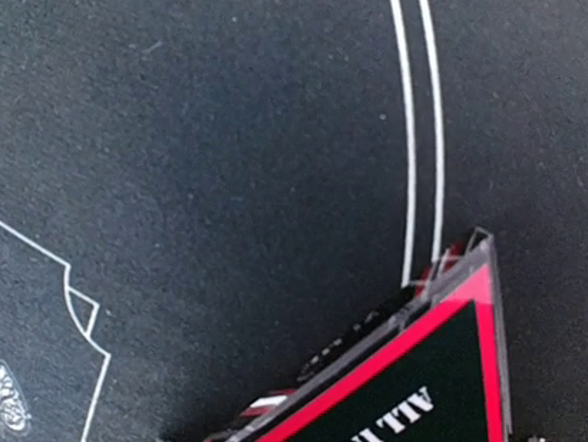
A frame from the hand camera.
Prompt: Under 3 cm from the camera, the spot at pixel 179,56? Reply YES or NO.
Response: NO

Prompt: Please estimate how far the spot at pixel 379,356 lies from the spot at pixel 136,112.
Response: Around 6.0 cm

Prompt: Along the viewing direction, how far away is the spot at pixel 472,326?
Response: Around 7.4 cm

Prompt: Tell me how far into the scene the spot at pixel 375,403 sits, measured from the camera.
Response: Around 7.9 cm

